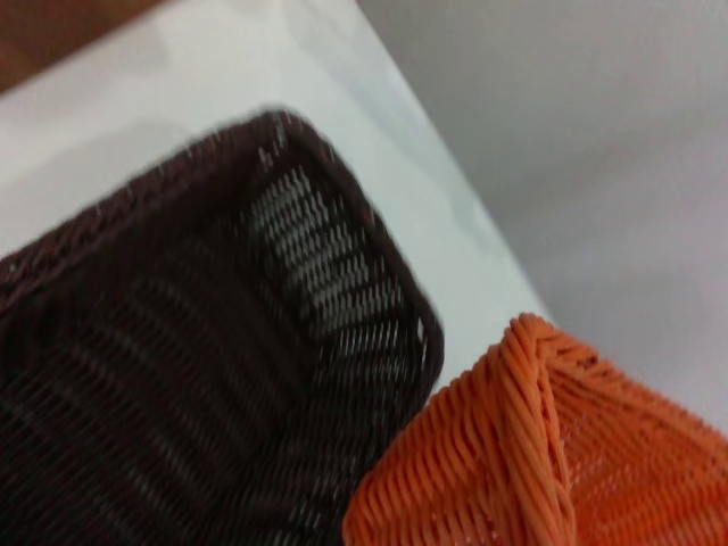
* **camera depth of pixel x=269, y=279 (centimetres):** 48.1
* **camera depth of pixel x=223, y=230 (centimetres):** 46.6
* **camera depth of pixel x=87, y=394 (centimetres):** 37.2
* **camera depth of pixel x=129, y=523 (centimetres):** 36.9
